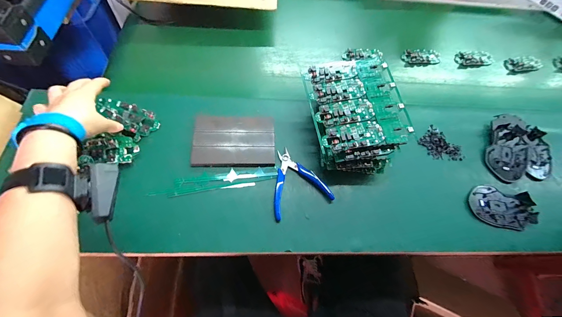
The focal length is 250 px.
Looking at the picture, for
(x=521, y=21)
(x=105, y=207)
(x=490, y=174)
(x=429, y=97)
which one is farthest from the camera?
(x=521, y=21)

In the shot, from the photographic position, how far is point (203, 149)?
461 mm

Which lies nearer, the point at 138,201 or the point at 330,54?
the point at 138,201

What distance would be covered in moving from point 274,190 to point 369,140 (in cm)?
17.8

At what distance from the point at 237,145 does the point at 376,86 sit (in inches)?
10.96

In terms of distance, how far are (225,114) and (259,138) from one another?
91mm

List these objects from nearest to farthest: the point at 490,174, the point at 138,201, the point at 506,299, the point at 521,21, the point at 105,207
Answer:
1. the point at 105,207
2. the point at 138,201
3. the point at 490,174
4. the point at 506,299
5. the point at 521,21

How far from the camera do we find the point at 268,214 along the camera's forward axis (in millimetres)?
426

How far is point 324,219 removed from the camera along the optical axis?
0.434 metres

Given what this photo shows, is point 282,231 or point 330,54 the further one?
point 330,54

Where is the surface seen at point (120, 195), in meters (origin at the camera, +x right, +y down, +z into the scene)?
(-0.261, 0.060, 0.413)

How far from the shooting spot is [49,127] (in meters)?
0.308

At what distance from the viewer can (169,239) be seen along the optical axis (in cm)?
40.2

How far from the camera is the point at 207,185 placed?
1.449 ft

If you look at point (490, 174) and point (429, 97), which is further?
point (429, 97)

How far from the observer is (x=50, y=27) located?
1.811 feet

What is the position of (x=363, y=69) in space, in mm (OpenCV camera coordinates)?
(160, -173, 492)

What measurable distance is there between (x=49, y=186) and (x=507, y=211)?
68.6 cm

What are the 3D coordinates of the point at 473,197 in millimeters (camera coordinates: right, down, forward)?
(355, 72, 467)

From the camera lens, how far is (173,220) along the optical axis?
0.414 meters

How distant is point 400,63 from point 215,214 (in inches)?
22.49

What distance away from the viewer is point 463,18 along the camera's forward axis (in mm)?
797

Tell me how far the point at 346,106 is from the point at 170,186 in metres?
0.333
